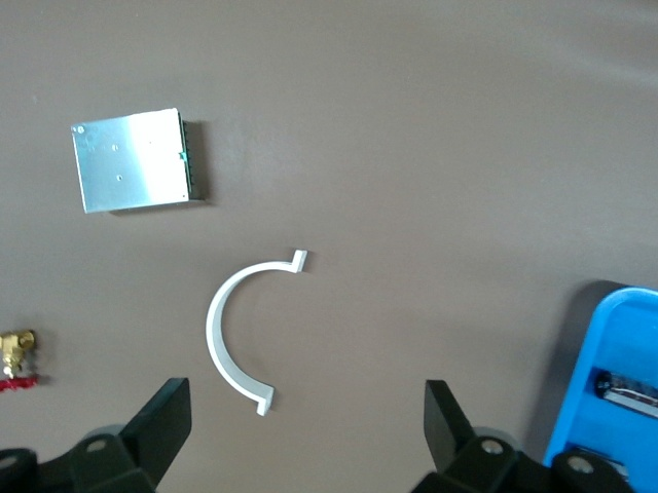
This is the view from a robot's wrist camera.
Question: Tell me the distance from the viewpoint to the white curved plastic clip at pixel (216,327). Give it in mm.
Answer: Depth: 469 mm.

Question: Can you tell me which is farther away, the spot at (20,168) or the spot at (514,210)?
Answer: The farther one is the spot at (20,168).

Question: i need the depth for the spot at (322,173)
Give it in mm.
Answer: About 447 mm from the camera.

